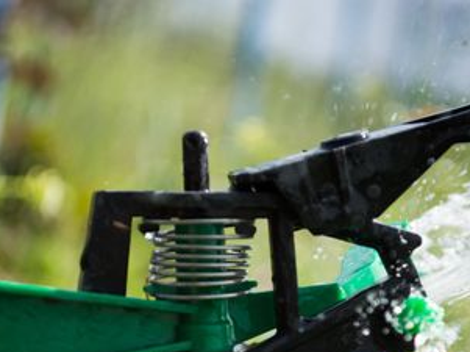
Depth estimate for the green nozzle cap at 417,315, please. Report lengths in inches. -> approx. 15.6 inches
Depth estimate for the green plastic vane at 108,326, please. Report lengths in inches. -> approx. 14.7 inches
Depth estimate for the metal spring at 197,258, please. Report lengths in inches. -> approx. 15.0 inches
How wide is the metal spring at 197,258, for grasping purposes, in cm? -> approx. 2.1 centimeters
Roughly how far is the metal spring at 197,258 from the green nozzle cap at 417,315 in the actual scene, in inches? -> approx. 2.0 inches
